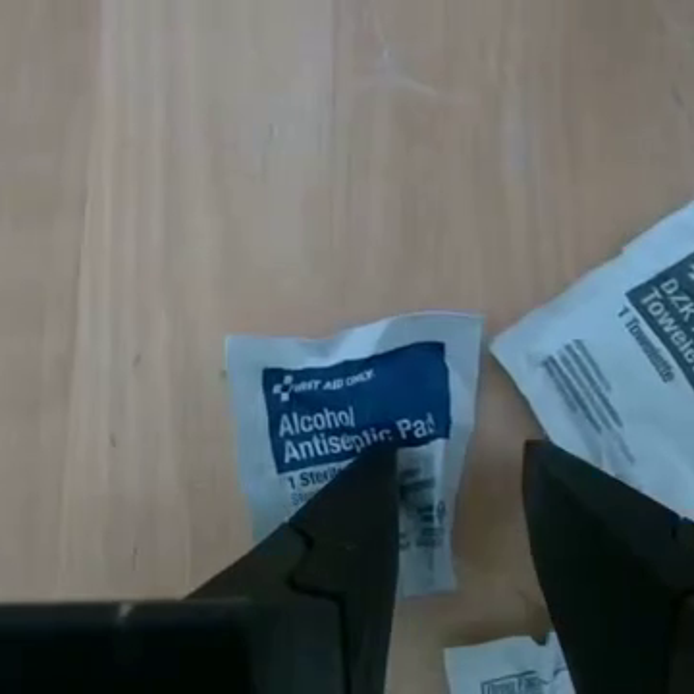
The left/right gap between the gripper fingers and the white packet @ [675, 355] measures 4.0 cm to the right.
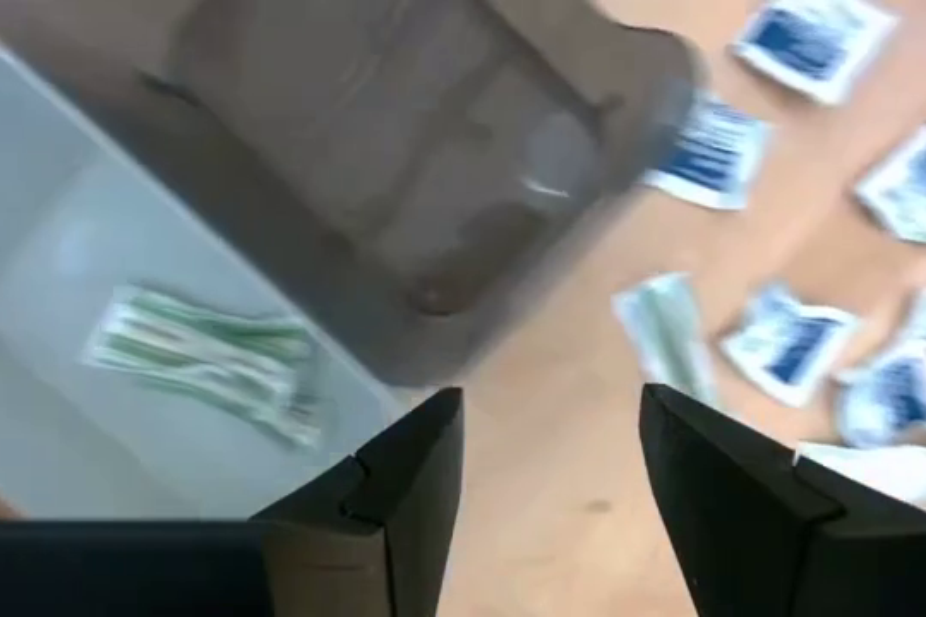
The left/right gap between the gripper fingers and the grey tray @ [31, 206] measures 21.2 cm to the left.
